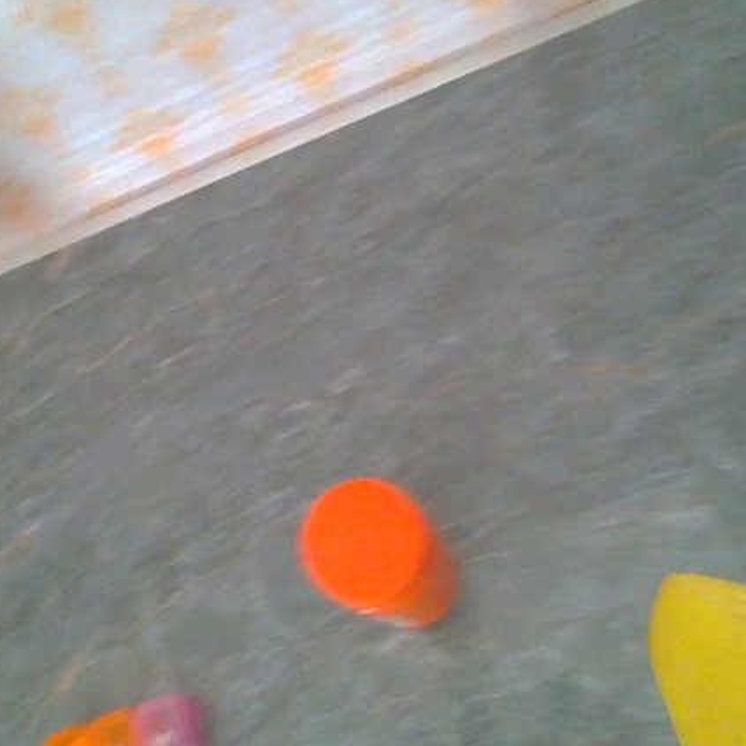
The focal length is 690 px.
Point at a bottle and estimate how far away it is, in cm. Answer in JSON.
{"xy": [376, 548], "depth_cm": 27.6}
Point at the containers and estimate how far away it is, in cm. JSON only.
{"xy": [125, 741], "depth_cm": 35.7}
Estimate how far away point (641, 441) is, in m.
0.361
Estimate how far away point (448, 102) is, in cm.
51.5
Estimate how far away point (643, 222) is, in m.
0.418
